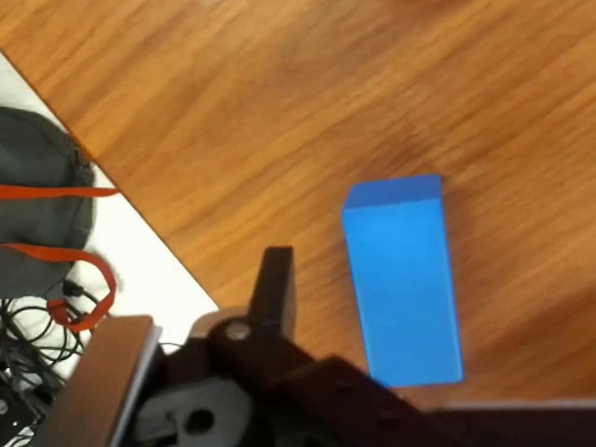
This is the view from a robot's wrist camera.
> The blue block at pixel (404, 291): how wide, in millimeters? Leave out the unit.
29
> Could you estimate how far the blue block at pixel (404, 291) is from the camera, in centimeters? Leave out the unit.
18
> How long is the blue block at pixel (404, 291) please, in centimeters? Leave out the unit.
6
